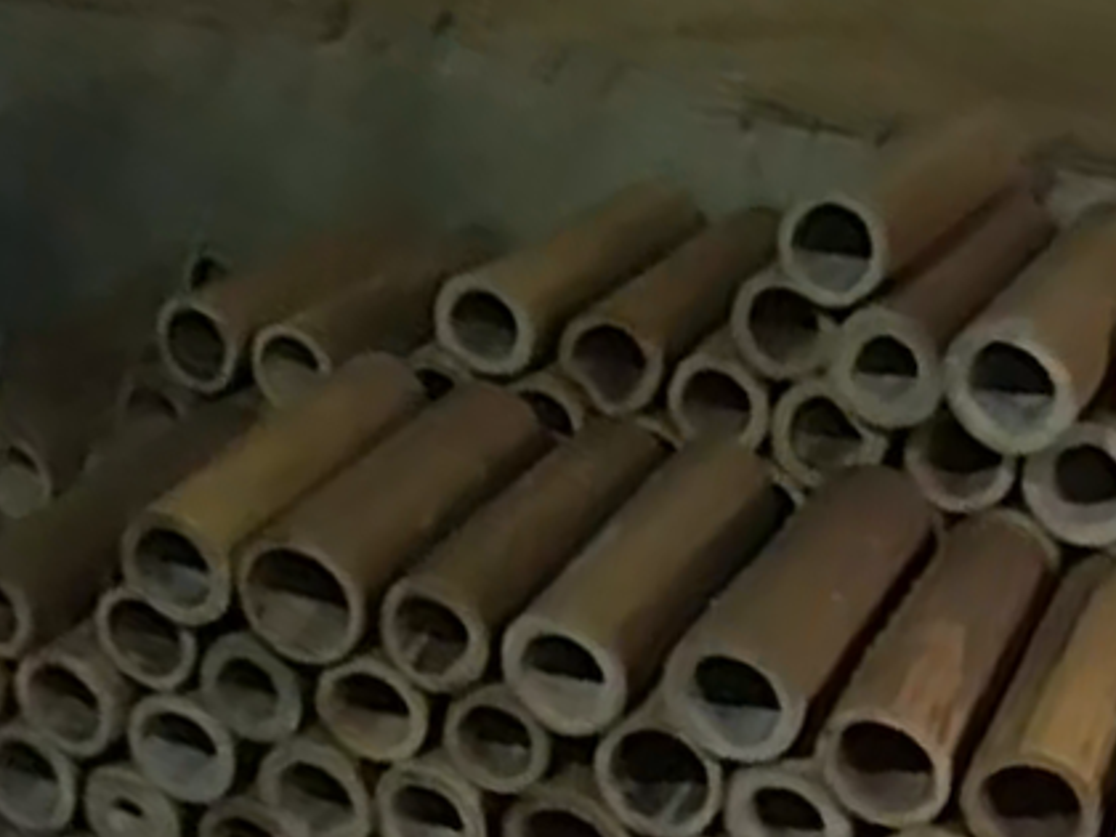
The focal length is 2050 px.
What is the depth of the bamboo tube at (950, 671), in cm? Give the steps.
Edge pixels: (1011, 513), (857, 819)
True span: about 14.0 cm
Apparent span = sqrt((1011 - 857)^2 + (819 - 513)^2) = 343 px
Depth = focal length * true span / apparent span = 2050 * 14.0 / 343 = 83.7 cm
